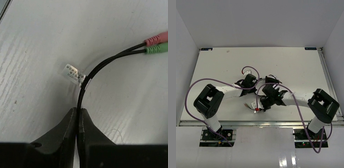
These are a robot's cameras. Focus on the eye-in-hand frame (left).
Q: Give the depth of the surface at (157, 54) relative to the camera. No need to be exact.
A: 0.16 metres
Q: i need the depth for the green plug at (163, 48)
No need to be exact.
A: 0.16 metres
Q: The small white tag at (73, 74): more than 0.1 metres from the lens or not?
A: yep
